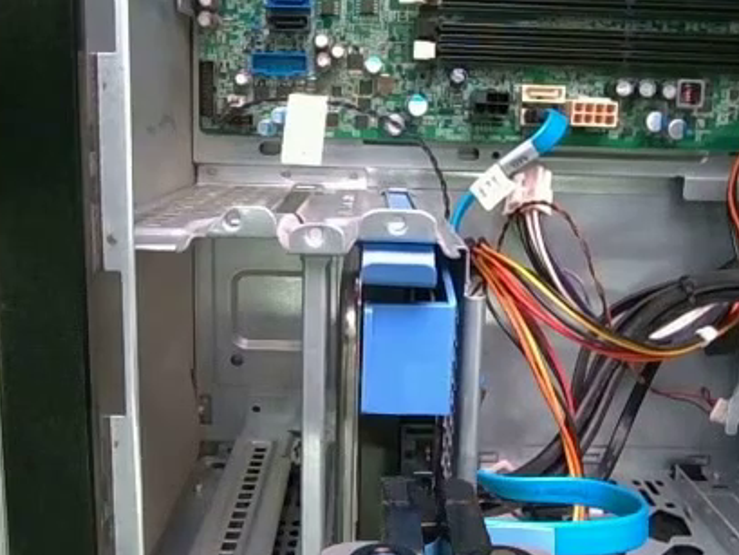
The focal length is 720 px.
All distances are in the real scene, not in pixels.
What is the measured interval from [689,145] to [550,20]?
7.9 cm

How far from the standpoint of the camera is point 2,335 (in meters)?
0.146

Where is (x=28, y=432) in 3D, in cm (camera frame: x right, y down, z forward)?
(-7.1, 3.2, 15.0)

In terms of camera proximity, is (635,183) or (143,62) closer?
(143,62)

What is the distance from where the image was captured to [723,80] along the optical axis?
28.5 cm

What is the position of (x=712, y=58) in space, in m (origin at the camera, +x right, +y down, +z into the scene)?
(0.137, -0.087, 0.278)

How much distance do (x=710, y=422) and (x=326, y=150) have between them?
21.6cm

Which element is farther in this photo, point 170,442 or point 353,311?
point 170,442

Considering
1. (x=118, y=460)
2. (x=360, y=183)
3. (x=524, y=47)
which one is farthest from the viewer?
(x=360, y=183)

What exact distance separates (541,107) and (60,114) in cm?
20.1

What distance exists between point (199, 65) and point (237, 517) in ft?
0.563

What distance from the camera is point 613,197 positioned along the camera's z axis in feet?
1.004

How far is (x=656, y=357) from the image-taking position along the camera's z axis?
0.835ft

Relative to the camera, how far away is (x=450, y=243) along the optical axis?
0.535 ft

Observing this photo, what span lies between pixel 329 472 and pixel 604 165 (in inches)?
7.52

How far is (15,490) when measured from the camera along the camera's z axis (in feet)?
0.502

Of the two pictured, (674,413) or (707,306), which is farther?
(674,413)

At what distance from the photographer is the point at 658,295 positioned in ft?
0.879

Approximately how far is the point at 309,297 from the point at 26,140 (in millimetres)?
67

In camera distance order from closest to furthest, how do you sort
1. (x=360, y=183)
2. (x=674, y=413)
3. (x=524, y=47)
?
1. (x=524, y=47)
2. (x=360, y=183)
3. (x=674, y=413)

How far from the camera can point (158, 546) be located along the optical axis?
0.241 meters

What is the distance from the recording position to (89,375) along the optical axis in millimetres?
149

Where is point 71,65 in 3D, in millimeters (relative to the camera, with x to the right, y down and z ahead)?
(-57, -40, 134)
